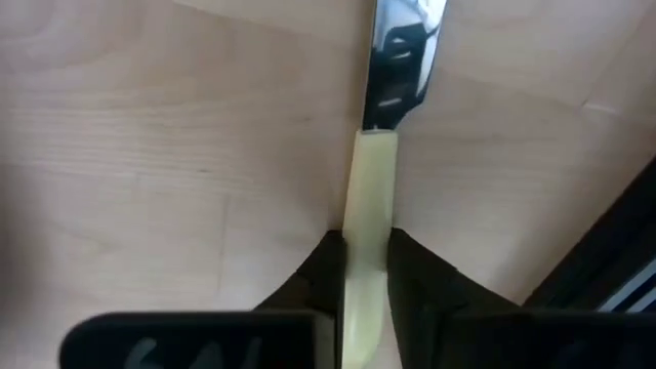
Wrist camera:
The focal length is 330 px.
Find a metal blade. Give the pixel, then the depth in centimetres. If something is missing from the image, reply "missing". (398,51), 6.6 cm
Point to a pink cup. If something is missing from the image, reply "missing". missing
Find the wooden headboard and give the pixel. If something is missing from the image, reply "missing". missing
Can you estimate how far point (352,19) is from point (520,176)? about 6.2 cm
